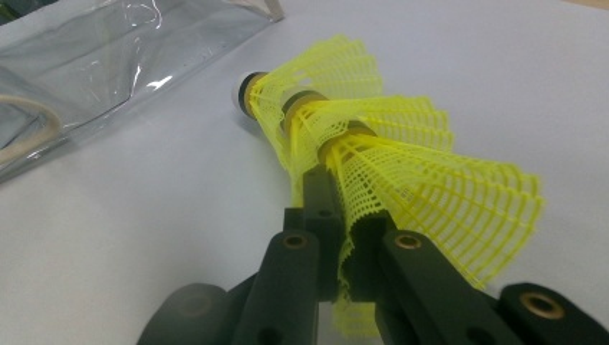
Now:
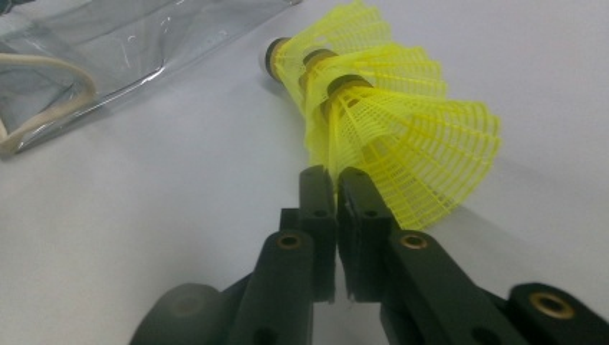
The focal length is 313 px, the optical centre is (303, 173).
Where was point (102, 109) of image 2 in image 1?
[68, 143]
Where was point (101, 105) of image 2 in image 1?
[67, 138]
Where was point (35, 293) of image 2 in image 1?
out of view
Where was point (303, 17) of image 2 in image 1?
[284, 36]
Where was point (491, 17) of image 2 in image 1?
[483, 34]
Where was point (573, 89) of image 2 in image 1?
[573, 118]
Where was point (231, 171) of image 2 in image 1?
[199, 217]
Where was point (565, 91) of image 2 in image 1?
[563, 120]
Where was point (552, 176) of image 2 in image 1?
[550, 223]
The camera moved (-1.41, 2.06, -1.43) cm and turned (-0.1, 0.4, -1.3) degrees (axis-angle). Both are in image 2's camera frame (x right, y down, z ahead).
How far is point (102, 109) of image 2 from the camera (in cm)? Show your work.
Same point in image 1: (68, 143)
Lens distortion: small
Without the rotation = (68, 143) rotated by (0.1, -0.4, 1.3) degrees = (65, 137)
Parallax in x = 65 - 102 = -37 px
Pixels from centre = 65 - 303 = -238 px
Depth = (focal length * move right - pixels from centre * move ahead) / parallax = (313 * (-1.41) - (-238) * (-1.43)) / (-37) = (-441.33 - 340.34) / (-37) = -781.67 / (-37) = 21.1 cm
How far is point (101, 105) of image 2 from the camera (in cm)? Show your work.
Same point in image 1: (67, 138)
Lens distortion: small
Without the rotation = (67, 138) rotated by (0.1, -0.4, 1.3) degrees = (64, 132)
Parallax in x = 64 - 101 = -37 px
Pixels from centre = 64 - 303 = -239 px
Depth = (focal length * move right - pixels from centre * move ahead) / parallax = (313 * (-1.41) - (-239) * (-1.43)) / (-37) = (-441.33 - 341.77) / (-37) = -783.1 / (-37) = 21.2 cm
